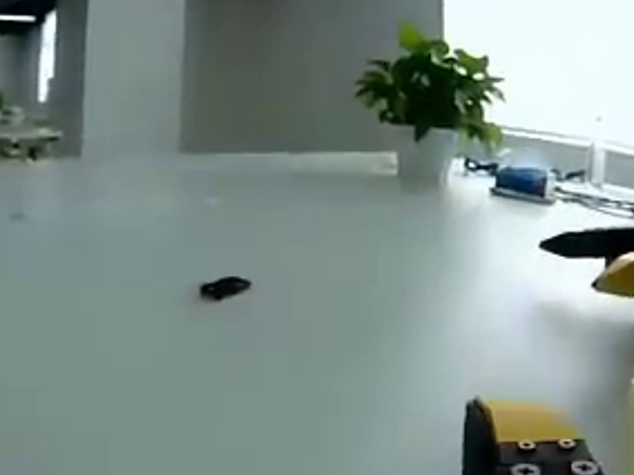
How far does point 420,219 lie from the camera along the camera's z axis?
2.200 feet

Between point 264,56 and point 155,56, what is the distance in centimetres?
81.7

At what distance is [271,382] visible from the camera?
0.794 ft

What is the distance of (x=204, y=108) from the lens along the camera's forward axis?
3.889 meters

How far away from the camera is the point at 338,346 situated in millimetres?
290

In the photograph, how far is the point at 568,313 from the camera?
1.186 feet

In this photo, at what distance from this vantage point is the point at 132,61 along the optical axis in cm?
287.5

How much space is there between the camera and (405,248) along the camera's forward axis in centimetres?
52.1

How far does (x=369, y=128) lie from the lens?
285.3 cm

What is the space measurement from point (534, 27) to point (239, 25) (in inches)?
90.73

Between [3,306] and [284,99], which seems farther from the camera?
[284,99]

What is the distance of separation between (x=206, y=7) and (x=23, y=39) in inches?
97.18

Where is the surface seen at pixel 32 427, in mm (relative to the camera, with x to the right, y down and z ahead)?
(-118, 88, 168)

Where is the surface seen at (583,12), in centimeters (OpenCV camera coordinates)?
(142.1, -104.1, 191.7)

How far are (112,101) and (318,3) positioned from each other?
1.555m

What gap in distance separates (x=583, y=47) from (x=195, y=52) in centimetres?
318.9

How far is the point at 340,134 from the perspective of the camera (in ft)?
9.849

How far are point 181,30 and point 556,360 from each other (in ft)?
11.170

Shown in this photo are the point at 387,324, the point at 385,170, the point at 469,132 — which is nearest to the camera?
the point at 387,324

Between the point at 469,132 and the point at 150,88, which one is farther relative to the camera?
the point at 150,88

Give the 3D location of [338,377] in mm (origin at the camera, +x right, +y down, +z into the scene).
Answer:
(14, 77, 253)

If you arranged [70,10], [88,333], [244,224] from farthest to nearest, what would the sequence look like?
[70,10], [244,224], [88,333]

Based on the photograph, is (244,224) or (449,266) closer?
(449,266)
